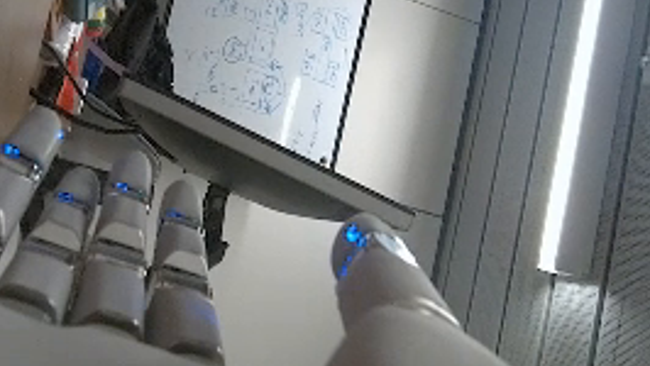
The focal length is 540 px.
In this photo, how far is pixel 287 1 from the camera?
6.847 feet

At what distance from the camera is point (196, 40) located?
1.965 metres

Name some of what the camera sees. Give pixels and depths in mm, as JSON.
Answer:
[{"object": "whiteboard", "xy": [279, 15], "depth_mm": 2078}]

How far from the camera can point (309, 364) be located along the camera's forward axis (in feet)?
8.324

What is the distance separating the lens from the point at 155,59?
161.5 centimetres

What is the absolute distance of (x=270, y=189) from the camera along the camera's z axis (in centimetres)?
65.5

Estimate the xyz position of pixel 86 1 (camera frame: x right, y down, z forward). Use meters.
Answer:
(-0.288, -0.203, 0.612)

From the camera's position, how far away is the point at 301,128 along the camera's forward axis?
2126 mm

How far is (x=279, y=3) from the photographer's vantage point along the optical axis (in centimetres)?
207.7

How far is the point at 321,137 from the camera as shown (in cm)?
215.8
